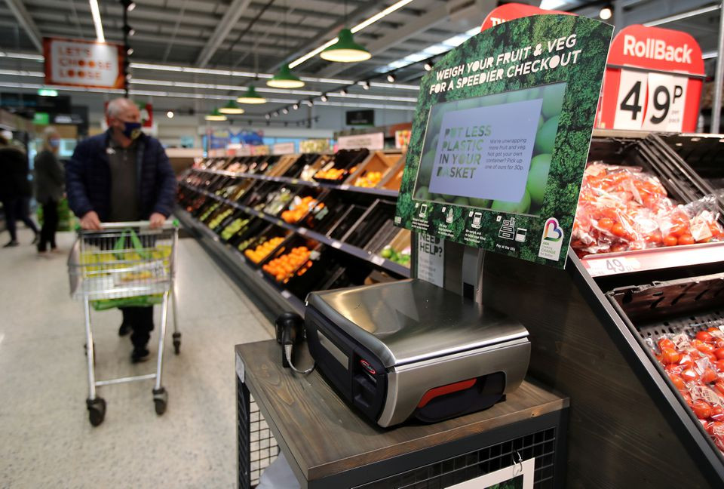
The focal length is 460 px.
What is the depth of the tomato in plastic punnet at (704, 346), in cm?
131.7
